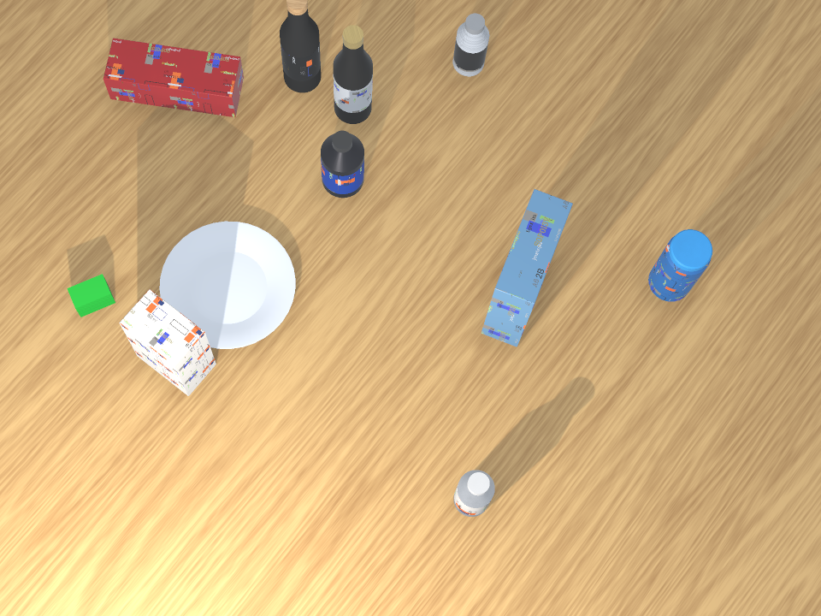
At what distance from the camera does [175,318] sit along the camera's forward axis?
1.861 meters

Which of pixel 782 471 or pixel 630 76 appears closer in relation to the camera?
pixel 782 471

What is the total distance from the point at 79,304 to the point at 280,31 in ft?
1.661

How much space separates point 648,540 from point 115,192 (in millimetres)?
964

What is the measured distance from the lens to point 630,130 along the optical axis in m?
2.165

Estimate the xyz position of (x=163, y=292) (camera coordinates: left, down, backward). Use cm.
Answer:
(37.1, -2.4, -202.8)

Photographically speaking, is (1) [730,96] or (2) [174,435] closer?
(2) [174,435]

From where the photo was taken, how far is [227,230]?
2.066 m

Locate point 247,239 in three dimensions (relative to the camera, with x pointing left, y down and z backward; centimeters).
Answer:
(25.0, -10.5, -206.6)

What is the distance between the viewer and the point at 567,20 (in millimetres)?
2222

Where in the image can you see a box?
[526, 267]

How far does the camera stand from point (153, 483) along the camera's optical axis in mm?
1956

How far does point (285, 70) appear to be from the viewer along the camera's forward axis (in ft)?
6.950

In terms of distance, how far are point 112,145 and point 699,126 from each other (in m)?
0.935

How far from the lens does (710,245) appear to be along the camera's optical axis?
6.390 ft

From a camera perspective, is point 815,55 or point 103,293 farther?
point 815,55

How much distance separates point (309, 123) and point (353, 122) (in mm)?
71

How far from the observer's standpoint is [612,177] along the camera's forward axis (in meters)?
2.138
